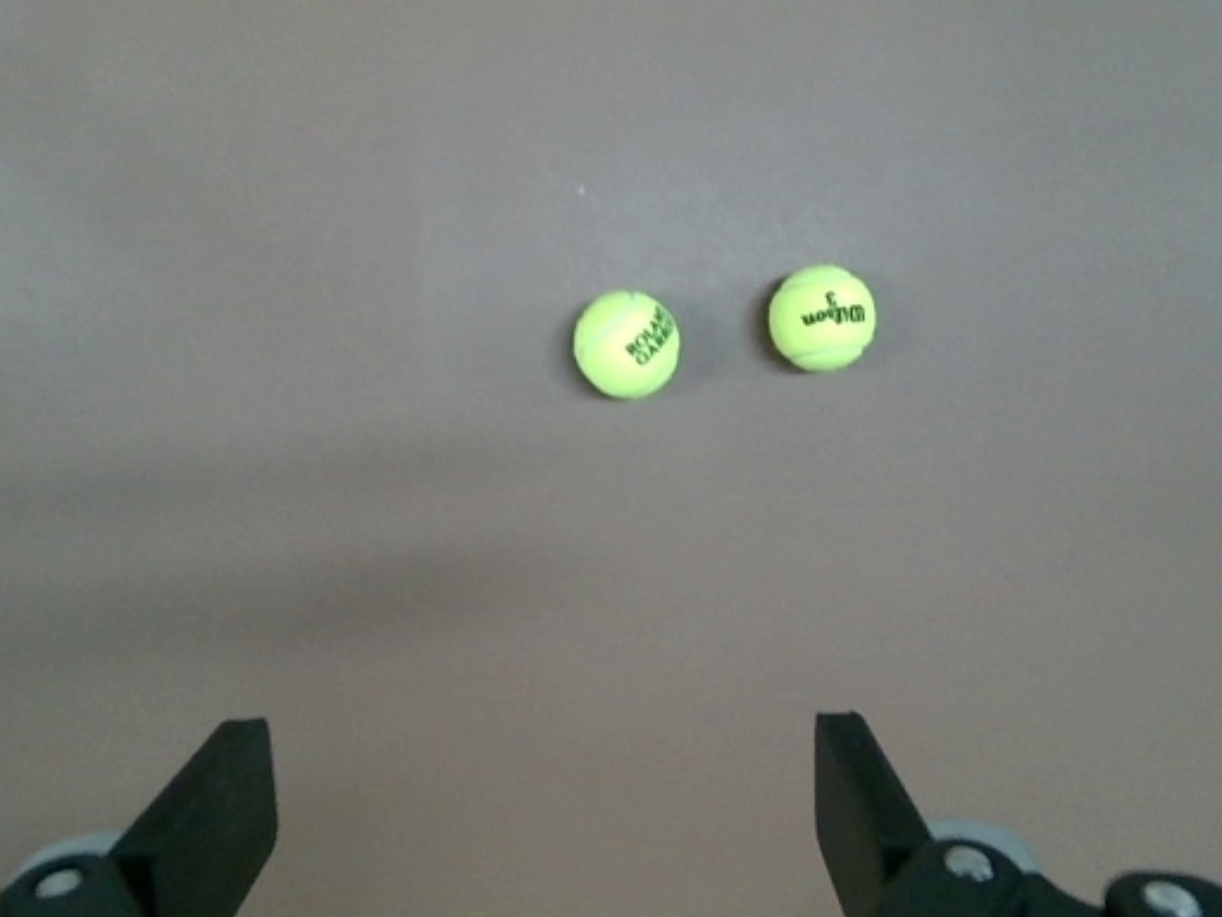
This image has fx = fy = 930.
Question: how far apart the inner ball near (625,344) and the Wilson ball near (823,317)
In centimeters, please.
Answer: 12.4cm

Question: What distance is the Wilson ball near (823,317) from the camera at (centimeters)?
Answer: 57.3cm

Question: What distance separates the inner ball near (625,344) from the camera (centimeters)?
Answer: 56.7cm

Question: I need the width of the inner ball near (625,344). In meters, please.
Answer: 0.067m

